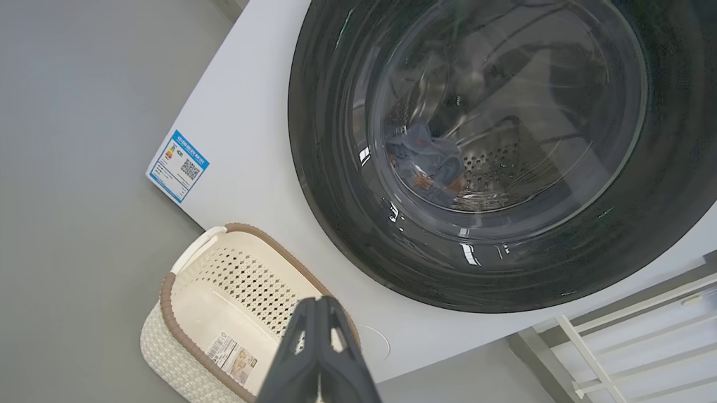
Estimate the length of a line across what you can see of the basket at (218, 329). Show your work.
Real size ≈ 23.7 cm
Edge pixels: (178, 392), (275, 242)
Apparent size = √((275 - 178)² + (392 - 242)²) = 179 px
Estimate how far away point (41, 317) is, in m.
0.39
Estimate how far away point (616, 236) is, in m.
0.38
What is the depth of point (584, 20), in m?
0.32
